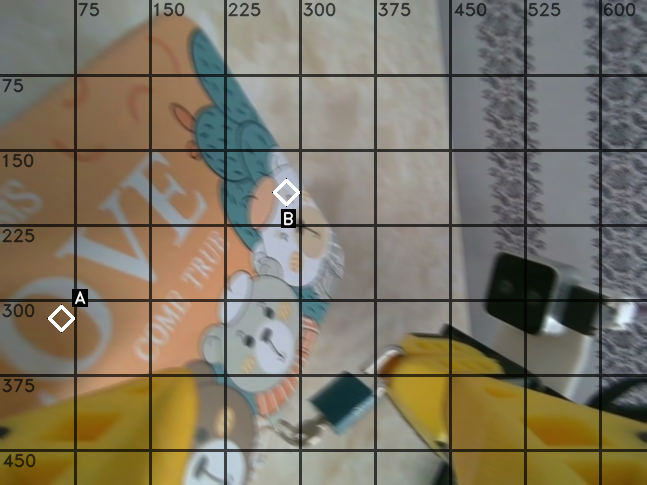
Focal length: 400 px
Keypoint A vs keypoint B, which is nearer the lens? keypoint A
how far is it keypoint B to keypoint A 9.3 cm
